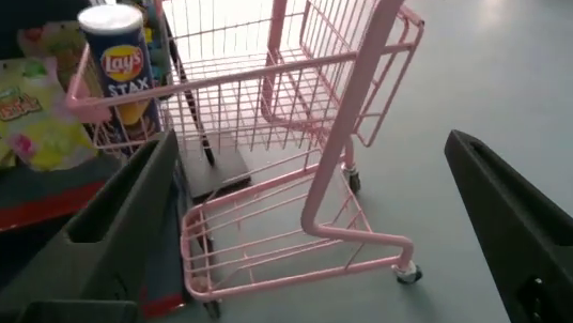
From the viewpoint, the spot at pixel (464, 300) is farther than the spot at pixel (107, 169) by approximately 40 cm.
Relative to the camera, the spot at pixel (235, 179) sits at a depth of 126 cm.
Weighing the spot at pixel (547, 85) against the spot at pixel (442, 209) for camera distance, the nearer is the spot at pixel (442, 209).
